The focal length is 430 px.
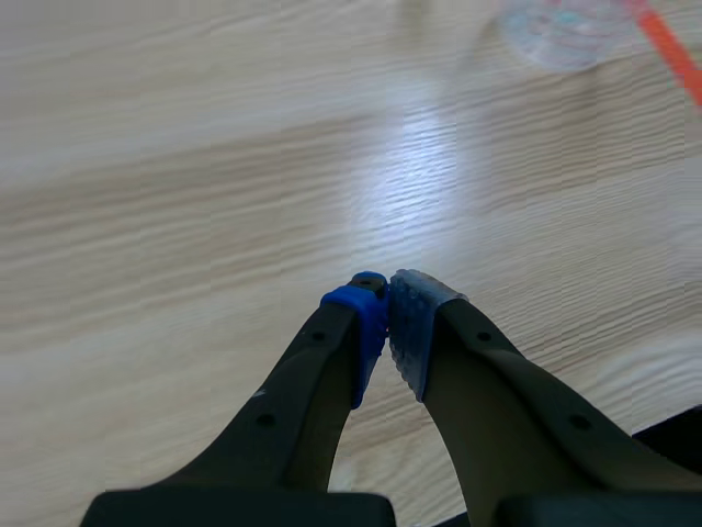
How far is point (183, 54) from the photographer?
0.803 ft

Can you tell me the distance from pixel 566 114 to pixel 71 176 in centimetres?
27.8

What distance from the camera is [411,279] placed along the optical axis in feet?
0.41

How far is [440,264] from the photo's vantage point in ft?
0.71

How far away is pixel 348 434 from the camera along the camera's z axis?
186 mm

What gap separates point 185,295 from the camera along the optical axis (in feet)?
0.65

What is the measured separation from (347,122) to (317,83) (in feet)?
0.10

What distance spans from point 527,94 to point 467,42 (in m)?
0.05

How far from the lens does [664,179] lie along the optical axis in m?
0.25

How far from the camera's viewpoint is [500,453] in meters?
0.08

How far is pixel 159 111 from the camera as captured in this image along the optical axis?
23.0 cm

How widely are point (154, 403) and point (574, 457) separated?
16.8 centimetres

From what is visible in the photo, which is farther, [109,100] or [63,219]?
[109,100]

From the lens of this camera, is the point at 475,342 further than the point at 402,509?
No

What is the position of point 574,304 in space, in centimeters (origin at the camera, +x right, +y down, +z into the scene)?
(11.2, 1.6, 21.8)

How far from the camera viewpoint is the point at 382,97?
250mm

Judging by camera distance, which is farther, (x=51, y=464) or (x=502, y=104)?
(x=502, y=104)

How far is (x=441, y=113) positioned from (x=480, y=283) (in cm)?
10.5

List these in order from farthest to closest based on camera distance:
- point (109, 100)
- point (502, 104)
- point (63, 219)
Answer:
point (502, 104) → point (109, 100) → point (63, 219)

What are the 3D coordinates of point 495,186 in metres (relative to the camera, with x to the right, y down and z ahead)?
(0.077, -0.048, 0.237)

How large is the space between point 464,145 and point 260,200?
0.12m

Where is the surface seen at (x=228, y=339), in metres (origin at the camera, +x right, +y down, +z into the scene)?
(-0.057, 0.030, 0.193)

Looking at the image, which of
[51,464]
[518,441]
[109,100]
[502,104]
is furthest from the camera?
[502,104]
